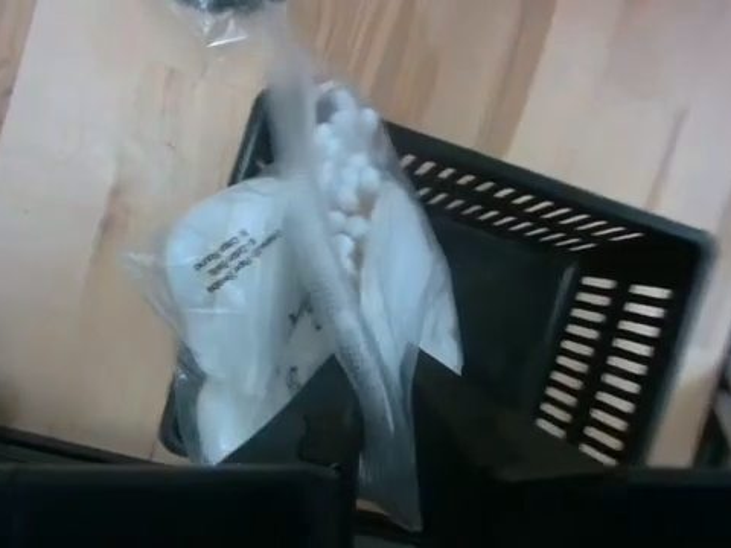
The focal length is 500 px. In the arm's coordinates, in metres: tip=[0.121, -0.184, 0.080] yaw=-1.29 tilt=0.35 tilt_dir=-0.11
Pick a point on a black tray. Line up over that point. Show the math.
Black tray: at (609, 329)
Spot straight below the gripper: (332, 320)
Gap right in the picture: about 0.102 m
Gap up in the picture: about -0.002 m
Picture right, in the arm's axes = (cos(yaw), sin(yaw)) = (cos(-1.29), sin(-1.29)) = (0.277, -0.961)
Picture up, in the arm's axes = (-sin(yaw), cos(yaw)) = (0.961, 0.277)
Move = gap right * picture right + gap up * picture up = 0.102 * (0.277, -0.961) + (-0.002) * (0.961, 0.277) = (0.026, -0.099) m
New position = tip + move = (0.121, -0.184) + (0.026, -0.099) = (0.147, -0.283) m
Length of the move = sqrt(0.026^2 + (-0.099)^2) = 0.102 m
Lined up before moving (within 0.02 m)? 0.102 >= 0.02, so no
